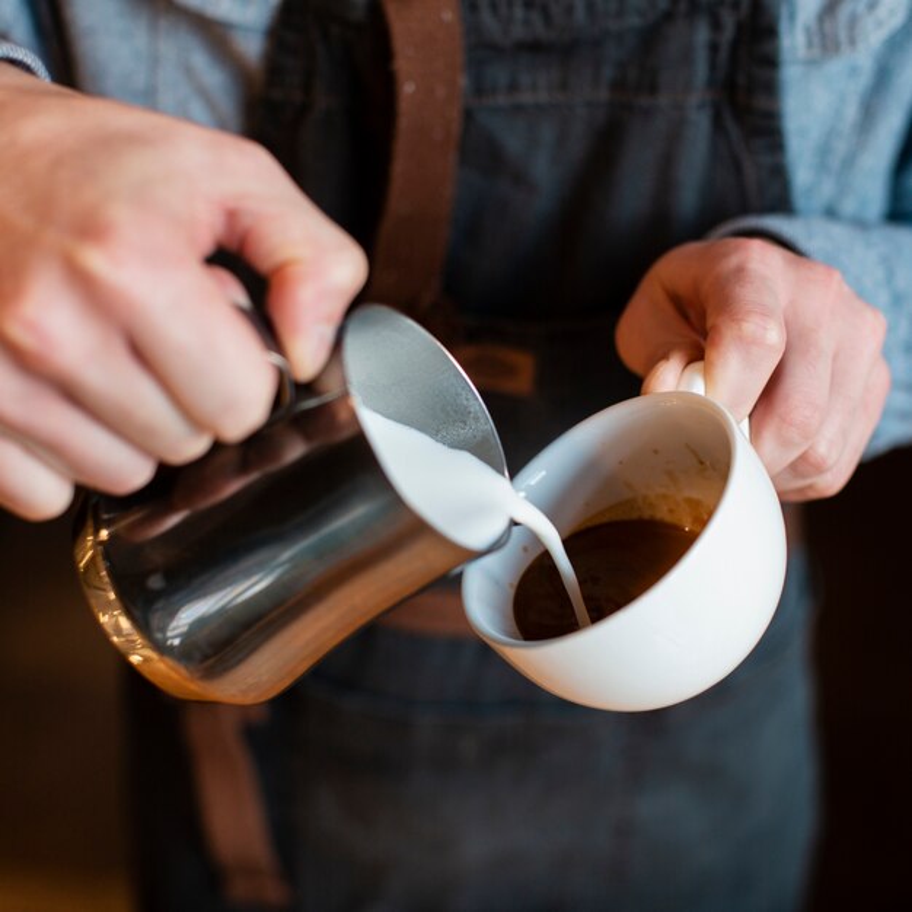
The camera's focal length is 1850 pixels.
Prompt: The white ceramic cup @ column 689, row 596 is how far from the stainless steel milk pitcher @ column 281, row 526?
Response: approx 10.9 cm

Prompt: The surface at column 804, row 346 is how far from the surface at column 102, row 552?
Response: approx 21.0 cm

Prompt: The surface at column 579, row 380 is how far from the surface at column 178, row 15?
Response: approx 18.8 cm

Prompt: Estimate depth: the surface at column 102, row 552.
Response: About 50.5 cm from the camera.

